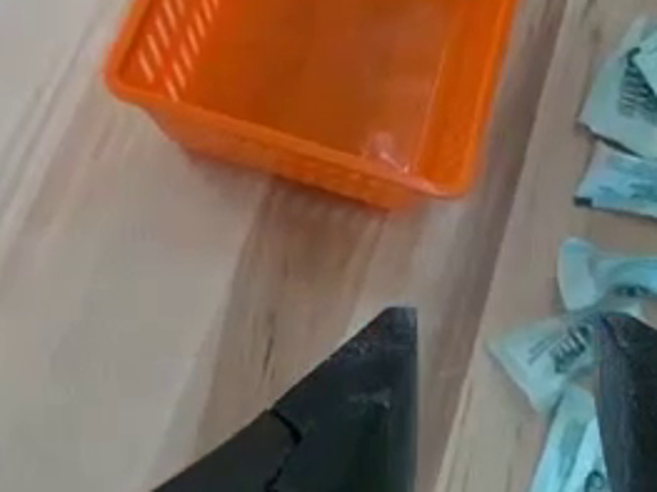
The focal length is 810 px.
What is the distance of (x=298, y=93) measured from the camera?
0.996 feet

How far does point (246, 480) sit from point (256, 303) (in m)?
0.216

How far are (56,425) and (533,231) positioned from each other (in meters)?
0.173

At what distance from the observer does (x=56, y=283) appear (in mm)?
277

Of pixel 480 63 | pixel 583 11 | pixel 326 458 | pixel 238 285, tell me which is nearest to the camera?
pixel 326 458

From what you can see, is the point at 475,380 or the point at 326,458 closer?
the point at 326,458

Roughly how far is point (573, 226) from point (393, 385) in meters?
0.231

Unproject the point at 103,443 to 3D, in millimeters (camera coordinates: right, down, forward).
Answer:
(-68, 61, 263)

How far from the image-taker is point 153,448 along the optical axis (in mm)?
264

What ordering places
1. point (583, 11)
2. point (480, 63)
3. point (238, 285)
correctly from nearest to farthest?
point (480, 63), point (238, 285), point (583, 11)

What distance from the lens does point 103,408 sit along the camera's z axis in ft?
0.874

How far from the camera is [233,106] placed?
300 mm

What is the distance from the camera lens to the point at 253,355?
0.275 m

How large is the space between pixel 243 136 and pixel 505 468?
0.139 meters

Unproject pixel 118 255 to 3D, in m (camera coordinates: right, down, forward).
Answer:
(-0.068, 0.003, 0.282)

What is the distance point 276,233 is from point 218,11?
0.283ft

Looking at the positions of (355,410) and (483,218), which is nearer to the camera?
(355,410)

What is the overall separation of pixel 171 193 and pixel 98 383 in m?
0.067

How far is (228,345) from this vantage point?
10.84 inches

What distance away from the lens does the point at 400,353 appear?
0.305 feet

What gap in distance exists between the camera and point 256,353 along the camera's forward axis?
0.275 meters

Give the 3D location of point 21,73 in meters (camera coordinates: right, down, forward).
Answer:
(-0.106, -0.061, 0.299)

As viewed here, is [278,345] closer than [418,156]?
Yes
